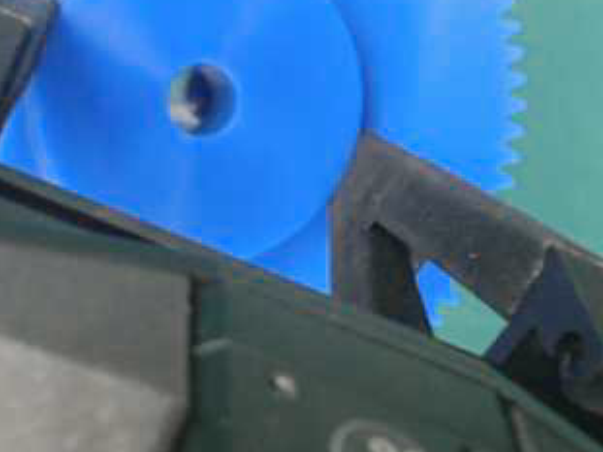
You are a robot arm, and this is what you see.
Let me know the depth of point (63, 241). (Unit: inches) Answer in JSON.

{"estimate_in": 4.1}

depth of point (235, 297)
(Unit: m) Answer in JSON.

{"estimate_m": 0.105}

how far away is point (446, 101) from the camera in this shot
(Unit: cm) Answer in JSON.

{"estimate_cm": 18.0}

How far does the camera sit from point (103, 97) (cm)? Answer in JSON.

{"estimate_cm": 17.0}

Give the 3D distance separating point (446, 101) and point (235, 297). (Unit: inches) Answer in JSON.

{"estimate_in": 3.3}

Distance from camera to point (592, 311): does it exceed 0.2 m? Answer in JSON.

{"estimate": false}

